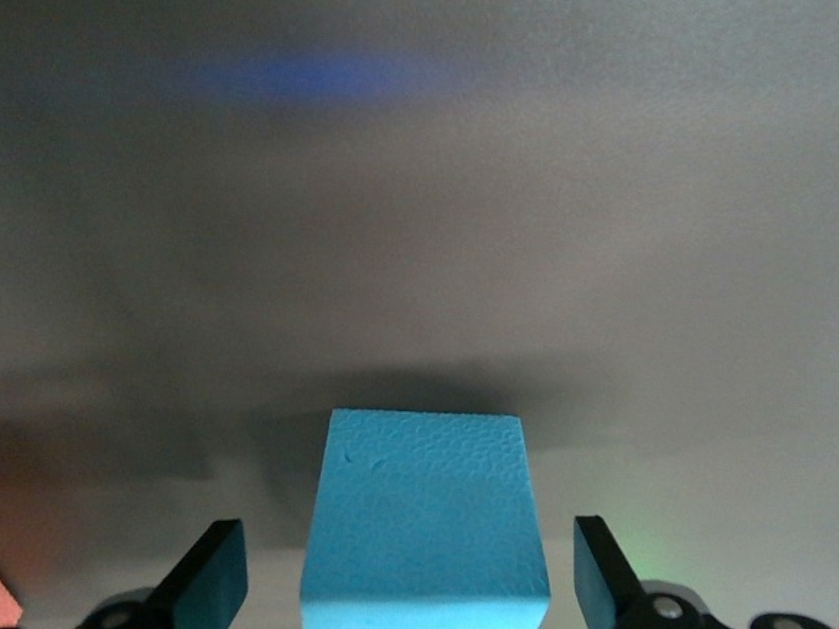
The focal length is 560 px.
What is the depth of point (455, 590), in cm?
12.4
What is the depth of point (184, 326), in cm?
15.0
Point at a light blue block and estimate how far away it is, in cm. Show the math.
Position in the image: (426, 572)
Opposite edges: (309, 537), (539, 537)
Span in the image = 539 − 309 = 230 px
Real span ≈ 5.6 cm
Distance from the camera = focal length × real span ÷ span in the image = 560 × 5.6 ÷ 230 = 13.6 cm
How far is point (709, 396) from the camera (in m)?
0.171
